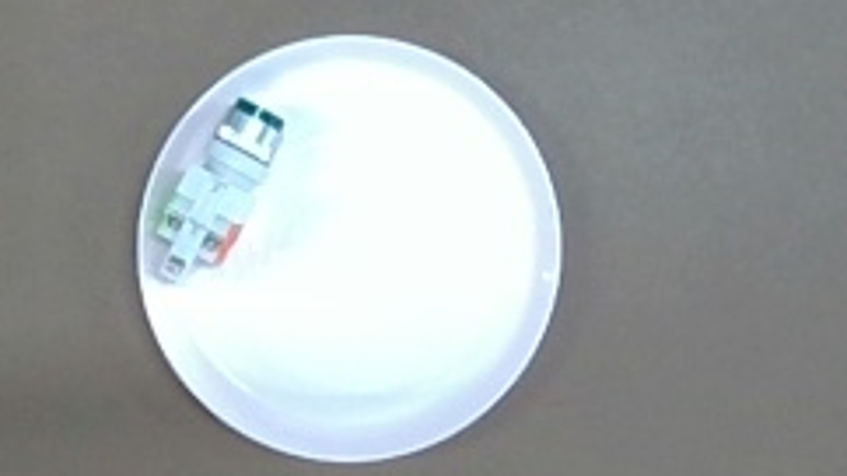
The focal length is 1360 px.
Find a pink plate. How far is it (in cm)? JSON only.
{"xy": [386, 323], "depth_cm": 61.4}
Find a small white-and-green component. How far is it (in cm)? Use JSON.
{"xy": [215, 194], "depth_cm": 57.8}
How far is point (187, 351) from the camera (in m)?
0.611
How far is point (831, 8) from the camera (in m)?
0.587
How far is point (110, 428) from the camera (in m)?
0.630
